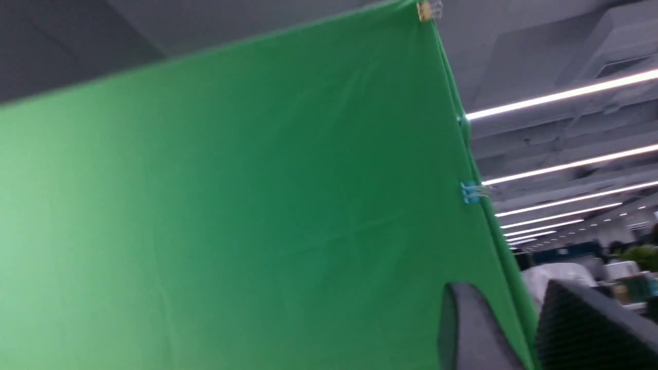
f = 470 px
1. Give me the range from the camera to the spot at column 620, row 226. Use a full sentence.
The range from the camera to the spot at column 620, row 226 is 522.3 cm.
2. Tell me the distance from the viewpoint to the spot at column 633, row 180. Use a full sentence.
The camera sees the spot at column 633, row 180 at a depth of 495.7 cm.
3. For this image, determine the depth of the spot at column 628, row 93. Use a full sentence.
The camera is separated from the spot at column 628, row 93 by 312.5 cm.
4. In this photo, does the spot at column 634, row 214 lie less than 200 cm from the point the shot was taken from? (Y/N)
N
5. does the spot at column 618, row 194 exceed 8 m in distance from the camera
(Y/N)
N
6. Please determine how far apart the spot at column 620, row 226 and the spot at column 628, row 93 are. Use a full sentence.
Going straight from the spot at column 620, row 226 to the spot at column 628, row 93 covers 263.1 cm.
